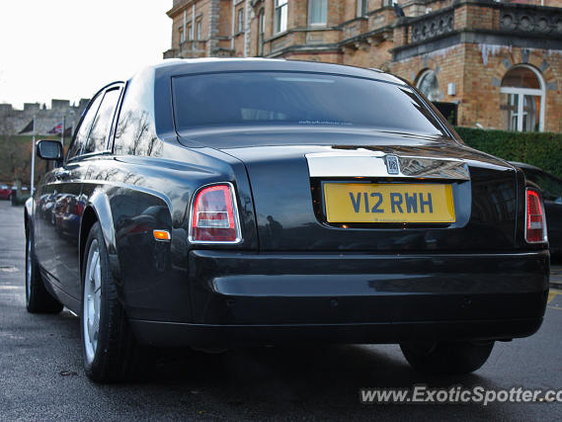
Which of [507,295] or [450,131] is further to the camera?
[450,131]

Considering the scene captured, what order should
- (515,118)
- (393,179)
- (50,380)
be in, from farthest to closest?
1. (515,118)
2. (50,380)
3. (393,179)

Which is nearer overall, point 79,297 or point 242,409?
point 242,409

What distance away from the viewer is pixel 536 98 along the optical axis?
2260cm

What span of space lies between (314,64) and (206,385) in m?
1.90

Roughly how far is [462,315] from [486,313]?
12 centimetres

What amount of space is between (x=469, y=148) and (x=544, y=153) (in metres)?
14.8

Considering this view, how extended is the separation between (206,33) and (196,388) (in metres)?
47.9

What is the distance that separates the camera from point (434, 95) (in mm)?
23164

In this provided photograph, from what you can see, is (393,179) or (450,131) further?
(450,131)

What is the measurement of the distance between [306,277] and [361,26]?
28.3 meters

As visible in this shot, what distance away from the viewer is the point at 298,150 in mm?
3555

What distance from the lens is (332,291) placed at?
3.29m

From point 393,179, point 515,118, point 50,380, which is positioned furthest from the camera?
point 515,118

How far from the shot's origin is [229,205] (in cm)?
337

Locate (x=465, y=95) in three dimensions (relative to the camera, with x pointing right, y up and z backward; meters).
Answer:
(4.75, 2.97, -21.57)

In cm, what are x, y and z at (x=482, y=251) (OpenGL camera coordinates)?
(85, -17, -356)

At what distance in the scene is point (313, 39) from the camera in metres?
32.6

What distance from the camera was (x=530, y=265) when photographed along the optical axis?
143 inches

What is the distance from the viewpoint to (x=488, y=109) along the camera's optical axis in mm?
21850

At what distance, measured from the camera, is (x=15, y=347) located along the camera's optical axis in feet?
16.7

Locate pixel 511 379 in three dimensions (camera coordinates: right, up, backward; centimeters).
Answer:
(125, -91, -455)

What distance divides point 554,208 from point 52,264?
9.80m
